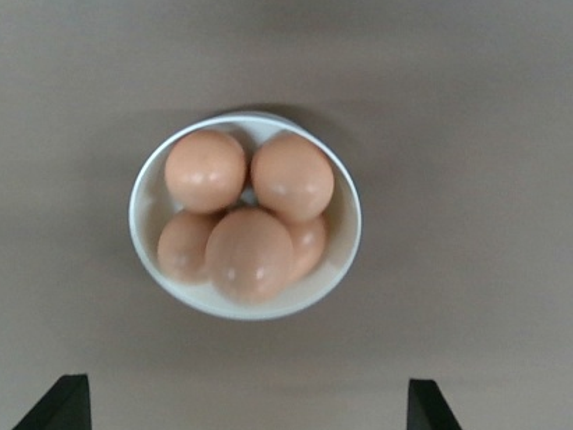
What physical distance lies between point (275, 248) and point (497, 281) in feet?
0.549

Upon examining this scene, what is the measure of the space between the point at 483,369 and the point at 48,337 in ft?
1.012

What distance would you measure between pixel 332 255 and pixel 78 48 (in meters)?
0.176

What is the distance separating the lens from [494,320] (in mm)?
369

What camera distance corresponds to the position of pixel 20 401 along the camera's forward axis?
40.6 cm

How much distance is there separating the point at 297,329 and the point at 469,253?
12.5 centimetres

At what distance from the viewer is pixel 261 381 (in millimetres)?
397

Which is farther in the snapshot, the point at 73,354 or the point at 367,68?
the point at 73,354

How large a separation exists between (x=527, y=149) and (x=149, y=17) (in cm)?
22.3

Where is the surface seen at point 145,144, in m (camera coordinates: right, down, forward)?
(-0.081, -0.041, 0.308)

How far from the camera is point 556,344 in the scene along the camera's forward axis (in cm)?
37.9

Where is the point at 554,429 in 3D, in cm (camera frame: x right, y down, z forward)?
(20.7, 16.6, 42.0)

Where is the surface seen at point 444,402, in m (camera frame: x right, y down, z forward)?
(0.039, 0.046, 0.134)

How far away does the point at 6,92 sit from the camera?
293 mm

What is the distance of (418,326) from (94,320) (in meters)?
0.221

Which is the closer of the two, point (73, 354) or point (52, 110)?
point (52, 110)

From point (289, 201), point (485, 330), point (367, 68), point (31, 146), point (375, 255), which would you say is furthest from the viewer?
point (485, 330)

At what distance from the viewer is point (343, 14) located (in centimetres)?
27.3

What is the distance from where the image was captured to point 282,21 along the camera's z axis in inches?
10.84

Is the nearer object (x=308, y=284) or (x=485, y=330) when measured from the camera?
(x=308, y=284)

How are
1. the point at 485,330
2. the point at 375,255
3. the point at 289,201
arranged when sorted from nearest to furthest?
the point at 289,201
the point at 375,255
the point at 485,330

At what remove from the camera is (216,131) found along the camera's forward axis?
0.275 m

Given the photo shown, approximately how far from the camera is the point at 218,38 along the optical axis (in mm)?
279
